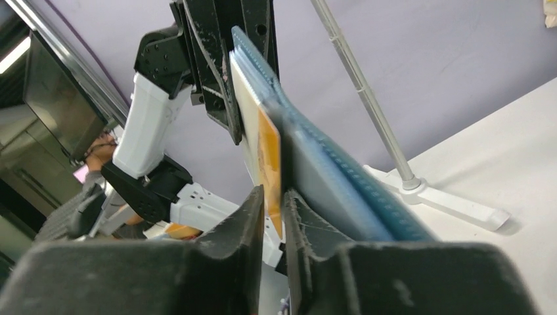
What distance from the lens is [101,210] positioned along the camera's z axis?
0.538 meters

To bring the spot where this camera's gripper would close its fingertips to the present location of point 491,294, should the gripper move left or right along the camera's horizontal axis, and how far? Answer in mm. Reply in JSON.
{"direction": "right", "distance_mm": 25}

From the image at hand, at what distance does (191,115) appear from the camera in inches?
27.85

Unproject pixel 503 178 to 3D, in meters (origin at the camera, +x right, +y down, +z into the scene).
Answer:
(0.396, 0.035, 0.493)

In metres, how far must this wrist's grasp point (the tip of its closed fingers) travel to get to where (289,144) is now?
0.036

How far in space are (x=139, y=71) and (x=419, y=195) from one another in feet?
1.714

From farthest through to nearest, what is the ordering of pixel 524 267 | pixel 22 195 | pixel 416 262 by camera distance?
pixel 22 195 > pixel 524 267 > pixel 416 262

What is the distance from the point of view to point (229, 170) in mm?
766

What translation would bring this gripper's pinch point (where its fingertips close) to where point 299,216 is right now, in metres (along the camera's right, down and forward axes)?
(0.009, 0.004, -0.051)

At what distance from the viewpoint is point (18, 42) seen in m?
3.039

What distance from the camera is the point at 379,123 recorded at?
20.52 inches

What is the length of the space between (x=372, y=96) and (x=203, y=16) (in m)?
0.380

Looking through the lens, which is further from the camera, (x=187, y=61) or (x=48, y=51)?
(x=48, y=51)

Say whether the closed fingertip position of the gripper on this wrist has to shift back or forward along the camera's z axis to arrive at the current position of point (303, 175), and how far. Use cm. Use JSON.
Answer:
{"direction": "back", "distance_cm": 3.1}

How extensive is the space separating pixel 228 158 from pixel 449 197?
50.7 cm

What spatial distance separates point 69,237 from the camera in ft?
1.764

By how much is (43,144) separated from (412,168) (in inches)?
201.70

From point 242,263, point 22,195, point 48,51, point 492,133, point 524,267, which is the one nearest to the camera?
point 242,263

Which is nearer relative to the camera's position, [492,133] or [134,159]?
[134,159]

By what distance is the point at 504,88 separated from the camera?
2.207ft

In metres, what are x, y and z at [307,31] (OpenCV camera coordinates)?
(0.068, -0.283, 0.632)

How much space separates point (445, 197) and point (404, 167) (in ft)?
0.292

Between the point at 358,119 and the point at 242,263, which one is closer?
the point at 242,263

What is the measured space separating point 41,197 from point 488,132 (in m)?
5.568

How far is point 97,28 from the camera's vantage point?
2.113ft

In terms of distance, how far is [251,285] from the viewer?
7.9 cm

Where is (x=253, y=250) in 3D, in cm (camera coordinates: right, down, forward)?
(-0.7, 2.7, 8.5)
